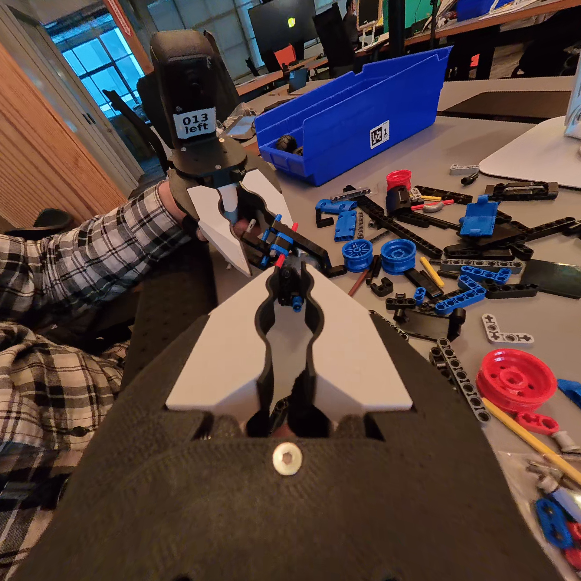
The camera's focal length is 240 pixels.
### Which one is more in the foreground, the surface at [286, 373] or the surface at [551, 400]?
the surface at [551, 400]

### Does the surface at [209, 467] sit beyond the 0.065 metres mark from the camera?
no

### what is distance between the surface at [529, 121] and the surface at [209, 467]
0.571 metres

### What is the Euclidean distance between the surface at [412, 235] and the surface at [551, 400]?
0.166 metres

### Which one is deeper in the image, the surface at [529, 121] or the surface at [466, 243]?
the surface at [529, 121]

